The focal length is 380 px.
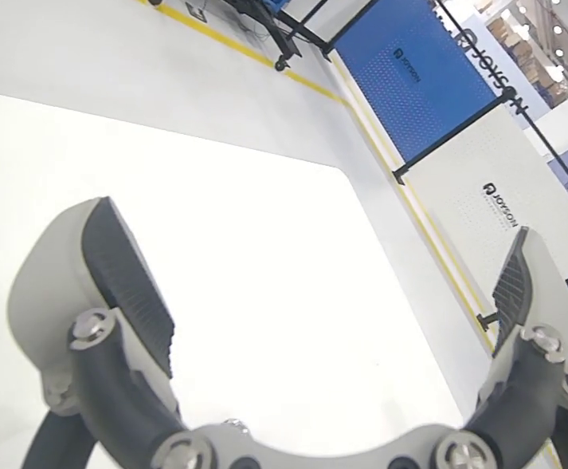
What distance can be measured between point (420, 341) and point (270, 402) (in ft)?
1.201

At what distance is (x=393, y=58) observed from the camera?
3.258 m

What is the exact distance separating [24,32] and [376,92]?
110.29 inches

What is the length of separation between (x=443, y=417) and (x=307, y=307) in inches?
12.45

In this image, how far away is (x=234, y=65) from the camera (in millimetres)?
2174

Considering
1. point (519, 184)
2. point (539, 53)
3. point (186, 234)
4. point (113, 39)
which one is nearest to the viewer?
point (186, 234)

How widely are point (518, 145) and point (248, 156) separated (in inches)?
114.63

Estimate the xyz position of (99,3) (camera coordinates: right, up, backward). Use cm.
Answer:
(-76.7, 95.1, -158.2)

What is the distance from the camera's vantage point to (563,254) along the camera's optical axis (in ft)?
8.347

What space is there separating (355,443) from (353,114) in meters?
3.225

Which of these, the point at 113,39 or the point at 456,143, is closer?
the point at 113,39

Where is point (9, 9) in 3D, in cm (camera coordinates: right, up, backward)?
(-89.5, 72.4, -125.1)

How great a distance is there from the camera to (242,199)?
1.562 ft

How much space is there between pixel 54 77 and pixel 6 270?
1268 mm

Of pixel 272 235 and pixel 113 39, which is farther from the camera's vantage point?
pixel 113 39

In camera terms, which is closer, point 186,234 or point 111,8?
point 186,234

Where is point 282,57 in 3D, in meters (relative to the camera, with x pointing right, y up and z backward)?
(-0.015, 1.199, -2.538)

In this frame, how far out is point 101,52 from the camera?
1.467m

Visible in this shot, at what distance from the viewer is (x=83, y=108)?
1296 mm

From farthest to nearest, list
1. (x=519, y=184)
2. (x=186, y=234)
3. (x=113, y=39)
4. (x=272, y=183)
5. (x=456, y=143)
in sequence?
(x=456, y=143), (x=519, y=184), (x=113, y=39), (x=272, y=183), (x=186, y=234)

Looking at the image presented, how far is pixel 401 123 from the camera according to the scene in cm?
328.0

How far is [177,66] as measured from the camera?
69.93 inches

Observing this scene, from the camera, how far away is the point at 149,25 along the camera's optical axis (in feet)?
5.779
